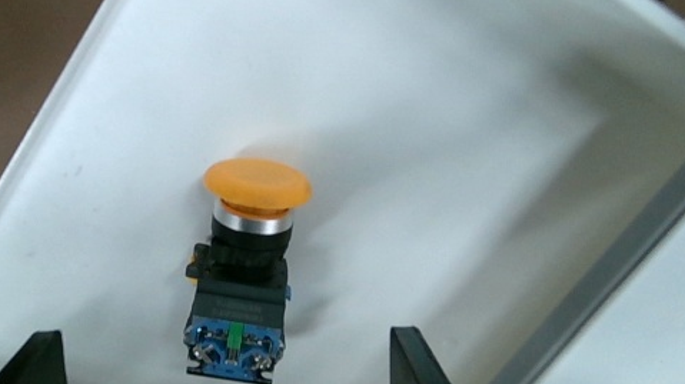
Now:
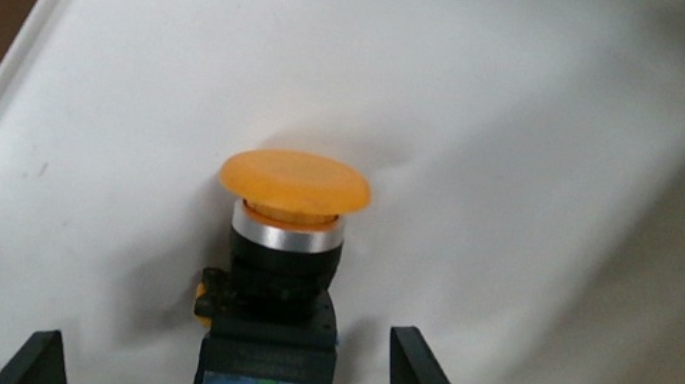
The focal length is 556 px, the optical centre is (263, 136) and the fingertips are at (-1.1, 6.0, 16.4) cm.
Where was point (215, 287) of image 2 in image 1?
[202, 257]
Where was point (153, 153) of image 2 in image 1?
[157, 159]
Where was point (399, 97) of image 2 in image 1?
[340, 120]
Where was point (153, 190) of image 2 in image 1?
[157, 185]
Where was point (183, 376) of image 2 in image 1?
[179, 318]
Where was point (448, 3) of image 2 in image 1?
[380, 53]
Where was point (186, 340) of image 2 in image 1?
[180, 293]
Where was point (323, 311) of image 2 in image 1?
[279, 276]
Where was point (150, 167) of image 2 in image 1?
[155, 169]
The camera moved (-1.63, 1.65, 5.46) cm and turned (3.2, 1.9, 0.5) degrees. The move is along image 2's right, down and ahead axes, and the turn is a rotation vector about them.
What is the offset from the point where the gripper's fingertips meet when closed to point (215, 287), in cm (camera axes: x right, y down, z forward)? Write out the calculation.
Match in image 1: (202, 257)
Lens distortion: small
Corrected for the turn = (202, 257) rotated by (-3.2, -1.9, -0.5) degrees = (183, 291)
Disparity in x = 183 - 215 = -32 px
Pixels from centre = 183 - 263 = -80 px
Depth = (focal length × move right - pixels from centre × move ahead) / disparity = (556 × (-1.63) - (-80) × 5.46) / (-32) = (-906.28 - (-436.8)) / (-32) = -469.48 / (-32) = 14.7 cm
Right of the camera = (x - centre x) × depth / focal length = (215 - 263) × 14.7 / 556 = -1.3 cm
Down from the camera = (y - centre y) × depth / focal length = (287 - 136) × 14.7 / 556 = 4.0 cm
Offset = (right, down, depth) - fingertips = (-1.3, 4.0, 14.7) - (-1.1, 6.0, 16.4) = (-0.2, -2.0, -1.7) cm
Between the fingers? no
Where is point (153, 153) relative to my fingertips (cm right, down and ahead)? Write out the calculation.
Match in image 1: (157, 159)
Lens distortion: small
Corrected for the turn = (157, 159) rotated by (-3.2, -1.9, -0.5) degrees = (138, 191)
Disparity in y = 191 - 153 = 38 px
Pixels from centre = 191 - 136 = 55 px
Depth = (focal length × move down - pixels from centre × move ahead) / disparity = (556 × 1.65 - 55 × 5.46) / 38 = (917.4 - 300.3) / 38 = 617.1 / 38 = 16.2 cm
Right of the camera = (x - centre x) × depth / focal length = (153 - 263) × 16.2 / 556 = -3.2 cm
Down from the camera = (y - centre y) × depth / focal length = (153 - 136) × 16.2 / 556 = 0.5 cm
Offset = (right, down, depth) - fingertips = (-3.2, 0.5, 16.2) - (-1.1, 6.0, 16.4) = (-2.1, -5.5, -0.2) cm
Between the fingers? no
